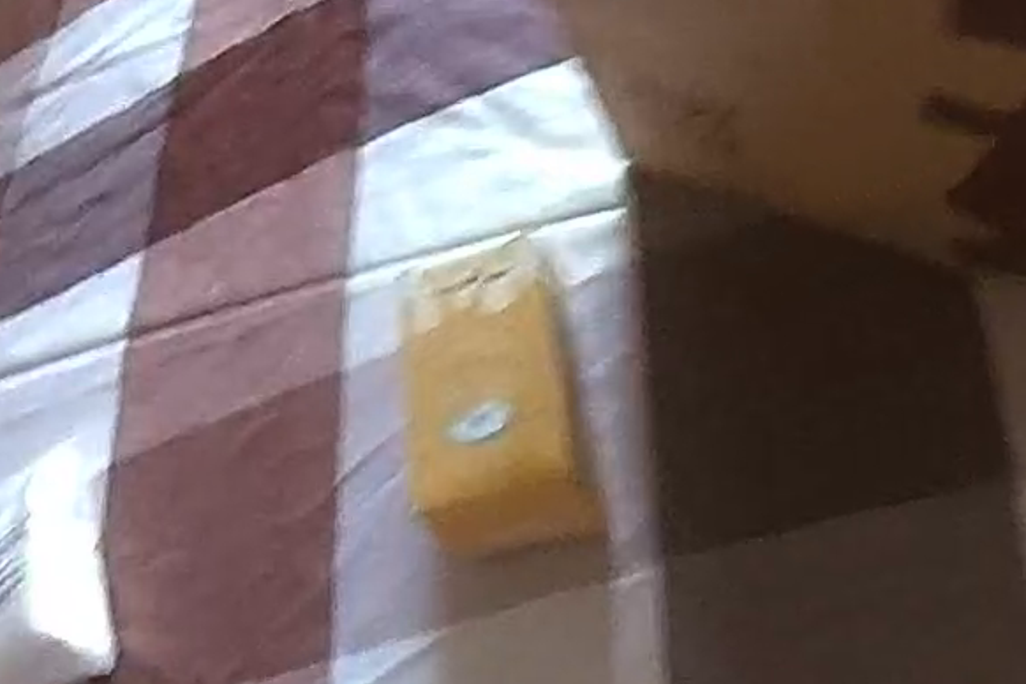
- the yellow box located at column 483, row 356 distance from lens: 305 millimeters
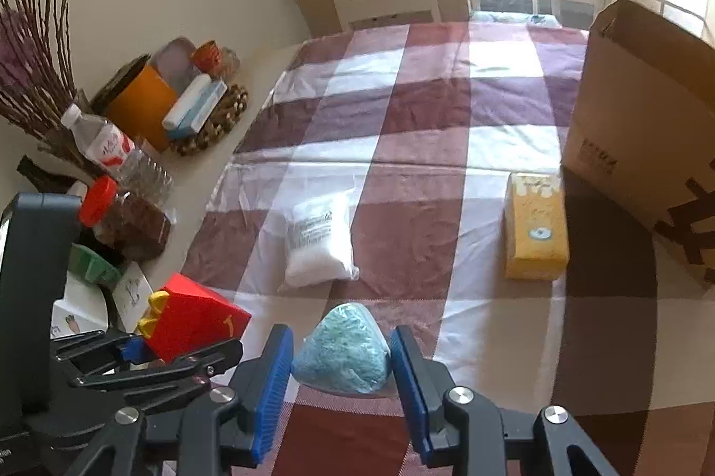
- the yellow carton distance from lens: 222 millimeters
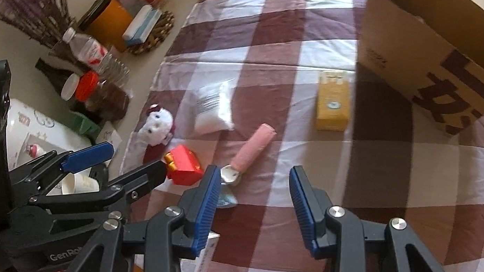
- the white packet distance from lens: 356 millimeters
